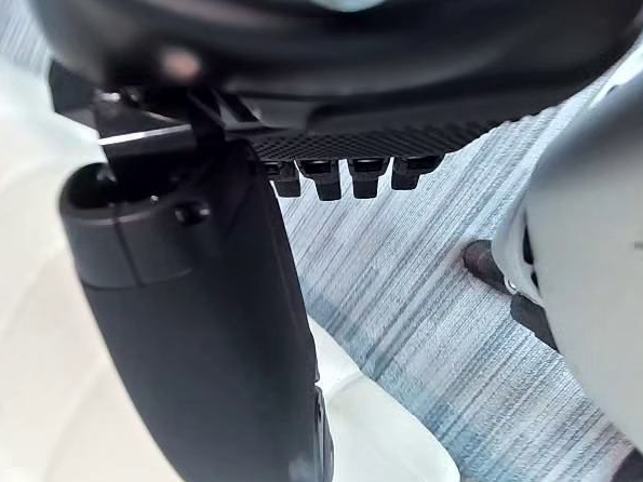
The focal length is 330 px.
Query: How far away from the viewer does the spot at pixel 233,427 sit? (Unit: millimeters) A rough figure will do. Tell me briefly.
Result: Approximately 62 millimetres.
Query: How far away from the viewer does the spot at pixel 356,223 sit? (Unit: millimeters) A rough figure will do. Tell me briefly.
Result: Approximately 674 millimetres.
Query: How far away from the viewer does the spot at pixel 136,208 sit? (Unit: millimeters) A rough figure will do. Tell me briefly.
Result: Approximately 47 millimetres.
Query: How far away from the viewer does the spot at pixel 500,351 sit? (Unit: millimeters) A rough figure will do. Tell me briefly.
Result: Approximately 558 millimetres.
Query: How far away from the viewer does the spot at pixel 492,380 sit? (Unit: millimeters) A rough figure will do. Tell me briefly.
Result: Approximately 559 millimetres.
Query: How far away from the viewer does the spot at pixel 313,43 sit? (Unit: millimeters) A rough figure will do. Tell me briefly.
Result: Approximately 43 millimetres.
